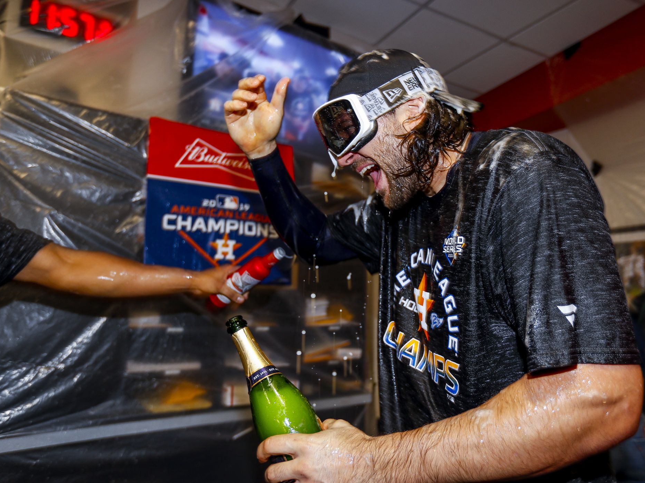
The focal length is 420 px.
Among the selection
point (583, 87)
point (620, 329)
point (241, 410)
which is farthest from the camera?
point (583, 87)

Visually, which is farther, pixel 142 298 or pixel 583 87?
pixel 583 87

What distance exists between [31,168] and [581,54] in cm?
333

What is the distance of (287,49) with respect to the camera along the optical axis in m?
2.22

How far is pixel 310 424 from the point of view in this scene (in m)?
0.95

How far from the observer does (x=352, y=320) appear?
2.29 m

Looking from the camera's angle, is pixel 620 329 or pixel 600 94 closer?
pixel 620 329

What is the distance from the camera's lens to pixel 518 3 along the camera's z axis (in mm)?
2482

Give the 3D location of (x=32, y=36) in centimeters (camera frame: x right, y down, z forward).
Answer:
(-111, -79, 157)

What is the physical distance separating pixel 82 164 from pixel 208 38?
0.82m

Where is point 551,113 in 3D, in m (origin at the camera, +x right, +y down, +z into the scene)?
(1.71, -0.96, 3.17)

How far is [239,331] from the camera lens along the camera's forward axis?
92 centimetres

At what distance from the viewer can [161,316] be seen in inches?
70.2

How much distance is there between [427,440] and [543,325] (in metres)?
0.25

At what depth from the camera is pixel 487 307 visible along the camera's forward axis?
2.64ft

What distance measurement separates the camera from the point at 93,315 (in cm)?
165

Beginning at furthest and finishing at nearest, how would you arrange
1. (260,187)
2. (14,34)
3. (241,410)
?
(241,410)
(14,34)
(260,187)

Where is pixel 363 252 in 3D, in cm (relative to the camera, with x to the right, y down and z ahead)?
(13, 4, 133)

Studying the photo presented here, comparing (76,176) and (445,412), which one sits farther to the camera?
(76,176)

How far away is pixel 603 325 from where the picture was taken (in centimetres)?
60

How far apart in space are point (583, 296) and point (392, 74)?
667 mm

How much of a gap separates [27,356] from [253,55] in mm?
1633

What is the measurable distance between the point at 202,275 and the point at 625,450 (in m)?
2.48
